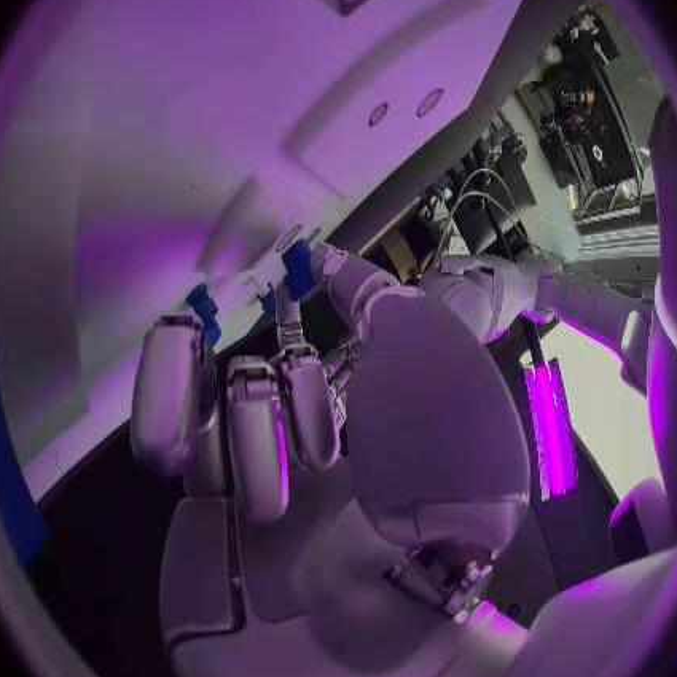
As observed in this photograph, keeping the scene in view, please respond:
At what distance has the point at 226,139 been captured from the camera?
0.176 ft

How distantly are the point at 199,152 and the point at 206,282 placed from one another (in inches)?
3.07

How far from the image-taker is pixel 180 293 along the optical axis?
0.329 feet

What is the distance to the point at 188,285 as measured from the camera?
10.2 centimetres

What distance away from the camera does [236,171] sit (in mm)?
68

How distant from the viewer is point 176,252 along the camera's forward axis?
0.246 ft

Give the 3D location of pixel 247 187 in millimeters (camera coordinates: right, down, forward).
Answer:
(-39, -52, 79)

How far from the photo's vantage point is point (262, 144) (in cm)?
6.6

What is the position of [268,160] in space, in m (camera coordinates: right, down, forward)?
(-0.030, -0.060, 0.076)

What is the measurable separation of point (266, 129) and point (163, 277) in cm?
6.9

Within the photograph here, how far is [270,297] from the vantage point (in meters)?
0.211

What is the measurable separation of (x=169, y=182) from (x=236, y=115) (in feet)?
0.088

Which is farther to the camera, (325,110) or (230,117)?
(325,110)

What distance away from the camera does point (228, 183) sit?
7.0 centimetres

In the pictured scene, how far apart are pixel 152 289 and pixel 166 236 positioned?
0.027 m

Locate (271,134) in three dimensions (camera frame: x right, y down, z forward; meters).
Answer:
(-0.026, -0.062, 0.065)

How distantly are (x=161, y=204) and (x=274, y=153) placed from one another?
1.87 inches

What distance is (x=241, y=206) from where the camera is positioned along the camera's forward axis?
0.274 feet

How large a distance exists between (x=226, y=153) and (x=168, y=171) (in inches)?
0.84
